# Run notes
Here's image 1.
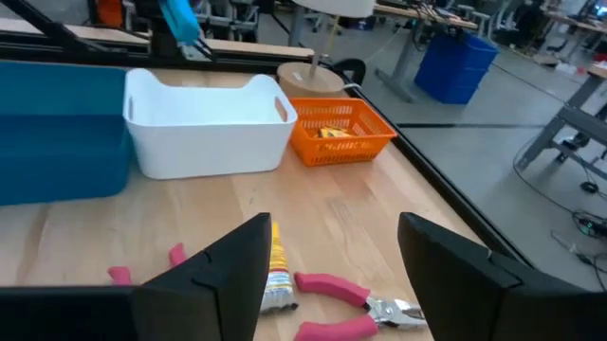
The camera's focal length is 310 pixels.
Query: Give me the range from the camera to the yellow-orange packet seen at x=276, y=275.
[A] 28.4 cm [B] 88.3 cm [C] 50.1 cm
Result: [A]
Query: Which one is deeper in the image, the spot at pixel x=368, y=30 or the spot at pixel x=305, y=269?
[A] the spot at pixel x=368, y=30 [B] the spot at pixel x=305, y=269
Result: [A]
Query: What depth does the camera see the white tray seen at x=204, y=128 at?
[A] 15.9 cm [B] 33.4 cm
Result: [B]
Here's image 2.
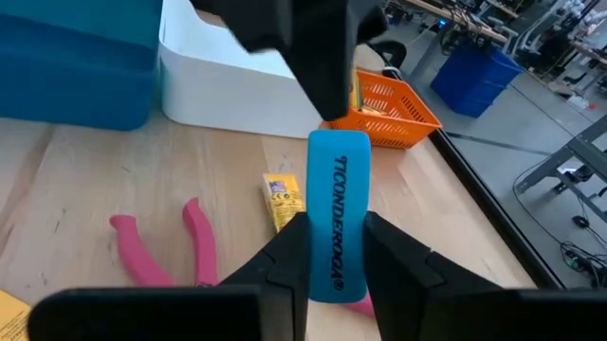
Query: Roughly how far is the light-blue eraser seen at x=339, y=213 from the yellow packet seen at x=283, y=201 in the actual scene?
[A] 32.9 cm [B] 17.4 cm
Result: [B]
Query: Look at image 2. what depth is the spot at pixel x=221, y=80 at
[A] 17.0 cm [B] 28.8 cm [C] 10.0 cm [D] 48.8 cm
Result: [B]
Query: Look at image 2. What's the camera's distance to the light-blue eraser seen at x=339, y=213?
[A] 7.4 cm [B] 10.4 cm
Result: [B]
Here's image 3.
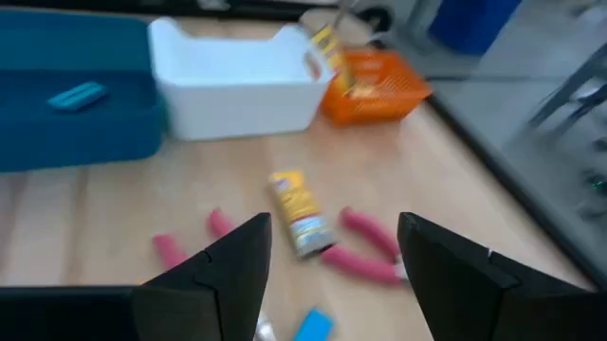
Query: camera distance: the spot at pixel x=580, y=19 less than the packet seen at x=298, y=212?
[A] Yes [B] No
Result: [B]
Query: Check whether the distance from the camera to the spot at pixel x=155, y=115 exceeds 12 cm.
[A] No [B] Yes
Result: [B]
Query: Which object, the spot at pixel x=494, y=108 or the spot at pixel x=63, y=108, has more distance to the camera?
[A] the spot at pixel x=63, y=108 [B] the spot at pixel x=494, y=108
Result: [B]
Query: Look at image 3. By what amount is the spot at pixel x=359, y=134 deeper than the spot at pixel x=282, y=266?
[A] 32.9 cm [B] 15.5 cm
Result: [B]
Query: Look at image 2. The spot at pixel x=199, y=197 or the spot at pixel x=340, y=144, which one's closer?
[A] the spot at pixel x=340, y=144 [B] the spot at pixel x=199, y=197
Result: [A]
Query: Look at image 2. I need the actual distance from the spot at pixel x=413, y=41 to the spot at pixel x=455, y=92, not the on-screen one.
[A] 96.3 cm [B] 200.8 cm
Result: [A]
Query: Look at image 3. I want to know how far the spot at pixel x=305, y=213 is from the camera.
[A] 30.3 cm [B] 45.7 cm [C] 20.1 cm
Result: [A]
